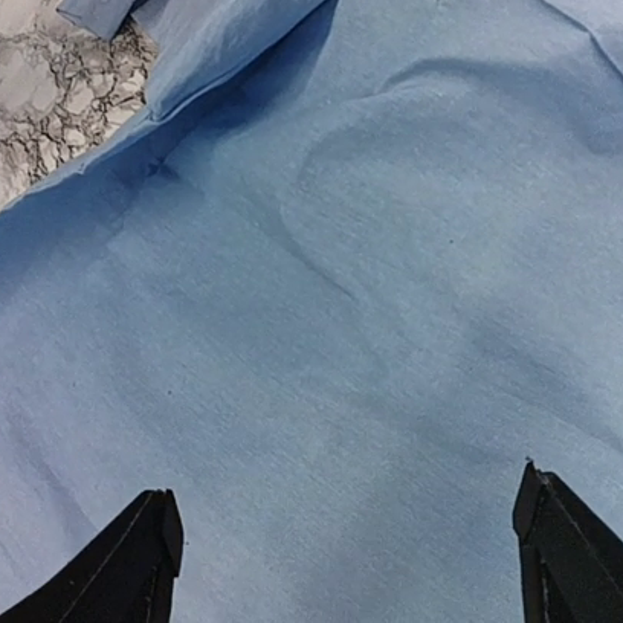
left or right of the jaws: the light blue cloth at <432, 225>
right
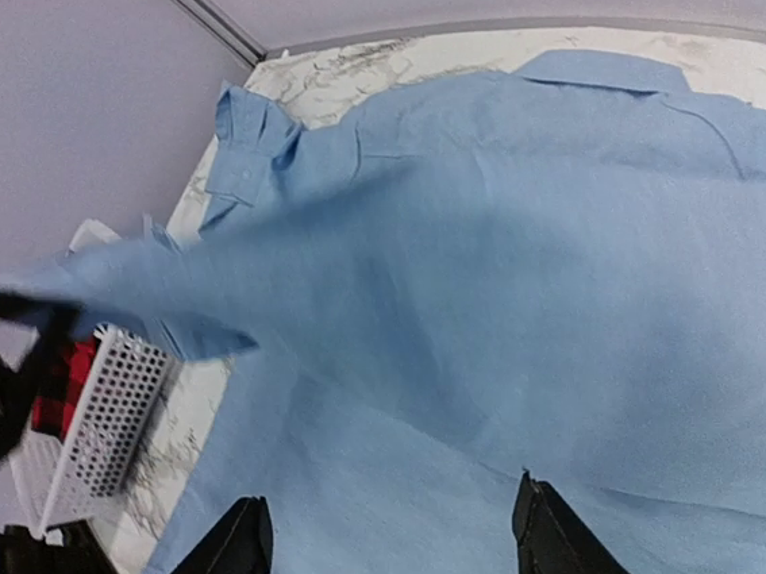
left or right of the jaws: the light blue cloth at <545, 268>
right
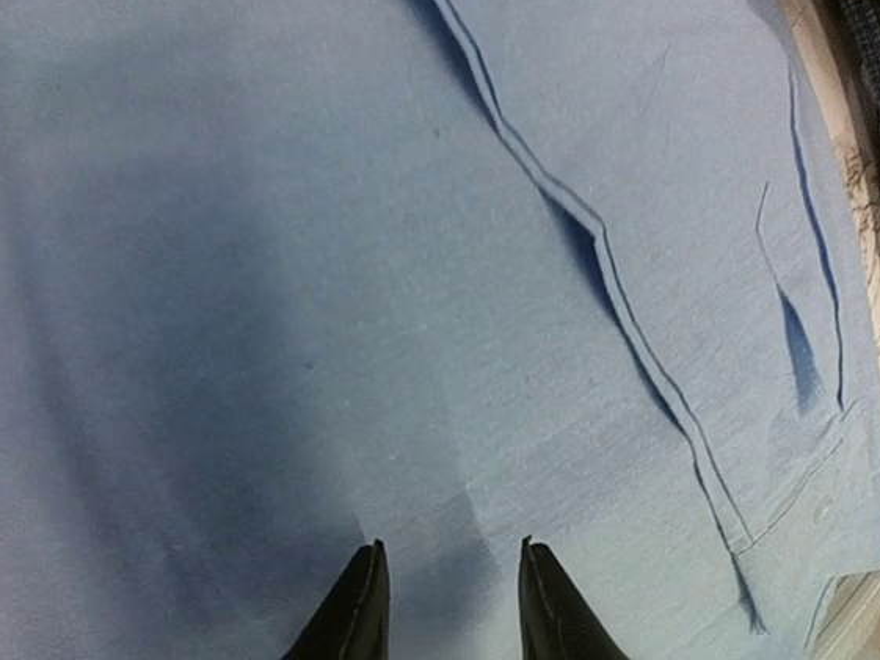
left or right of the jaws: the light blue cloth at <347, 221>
left
